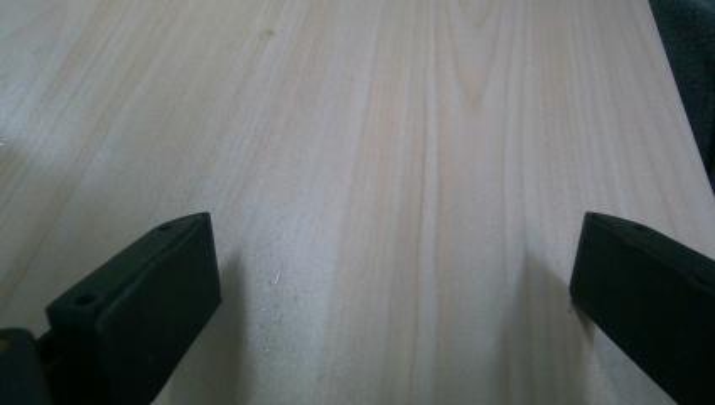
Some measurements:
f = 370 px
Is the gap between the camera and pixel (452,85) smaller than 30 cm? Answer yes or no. Yes
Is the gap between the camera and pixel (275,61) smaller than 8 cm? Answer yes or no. No
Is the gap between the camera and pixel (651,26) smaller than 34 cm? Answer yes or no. Yes
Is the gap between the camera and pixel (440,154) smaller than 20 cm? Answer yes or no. Yes
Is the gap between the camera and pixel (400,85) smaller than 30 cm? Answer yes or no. Yes
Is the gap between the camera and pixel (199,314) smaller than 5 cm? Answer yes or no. No
